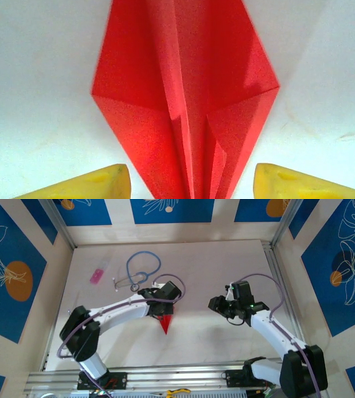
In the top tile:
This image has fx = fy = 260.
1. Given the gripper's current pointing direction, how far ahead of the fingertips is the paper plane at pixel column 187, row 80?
Roughly 2.4 in ahead of the tips.
